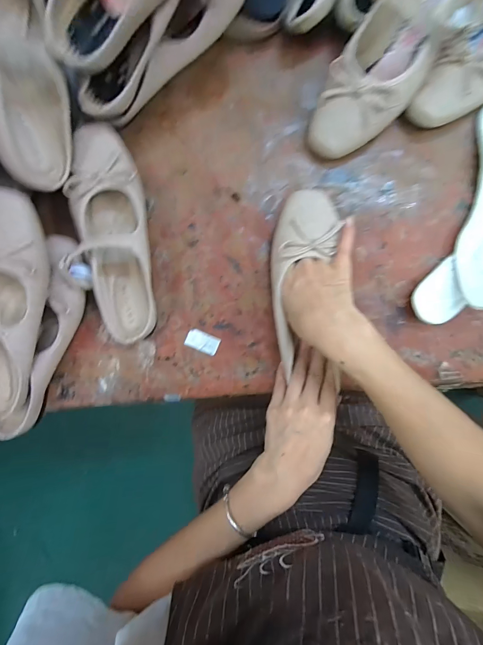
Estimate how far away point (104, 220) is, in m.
0.338
